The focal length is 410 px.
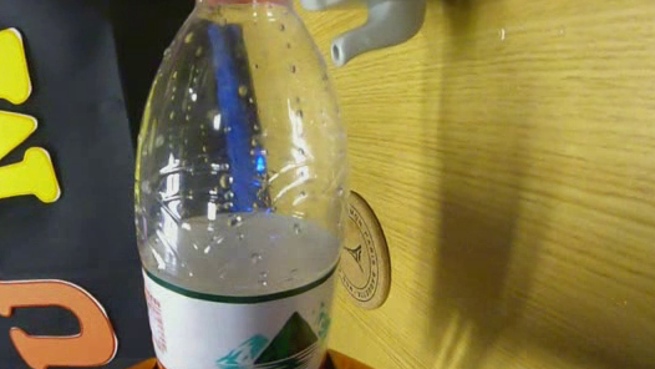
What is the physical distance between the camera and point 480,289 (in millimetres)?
229

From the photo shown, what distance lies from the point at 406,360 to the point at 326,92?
30.3 cm

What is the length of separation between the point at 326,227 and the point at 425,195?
18.2cm

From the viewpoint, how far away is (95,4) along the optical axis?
532mm

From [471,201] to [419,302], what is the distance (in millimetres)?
112

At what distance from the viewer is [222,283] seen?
0.09m

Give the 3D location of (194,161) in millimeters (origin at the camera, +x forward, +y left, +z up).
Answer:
(85, 29, 6)

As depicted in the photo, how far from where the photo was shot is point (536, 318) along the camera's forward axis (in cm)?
18.7

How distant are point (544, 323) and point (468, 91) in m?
0.15

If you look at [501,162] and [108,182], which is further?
[108,182]

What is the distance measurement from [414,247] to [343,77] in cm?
16.3

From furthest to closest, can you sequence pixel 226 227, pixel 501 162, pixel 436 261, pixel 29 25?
pixel 29 25 > pixel 436 261 > pixel 501 162 > pixel 226 227

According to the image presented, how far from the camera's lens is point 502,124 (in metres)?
0.19

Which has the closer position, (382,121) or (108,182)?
(382,121)

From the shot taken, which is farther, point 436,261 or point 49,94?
point 49,94

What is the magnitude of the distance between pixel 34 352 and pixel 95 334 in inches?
6.75

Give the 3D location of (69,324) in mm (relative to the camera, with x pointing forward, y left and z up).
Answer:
(628, 504, -324)

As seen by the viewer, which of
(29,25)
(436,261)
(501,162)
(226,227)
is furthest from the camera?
(29,25)

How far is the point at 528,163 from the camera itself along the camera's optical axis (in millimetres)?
184

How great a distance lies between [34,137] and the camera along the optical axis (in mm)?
535

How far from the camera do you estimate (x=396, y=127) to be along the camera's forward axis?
0.912ft

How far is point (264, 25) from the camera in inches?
3.62

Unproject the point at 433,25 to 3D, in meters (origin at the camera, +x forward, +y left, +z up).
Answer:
(0.216, -0.068, 0.106)
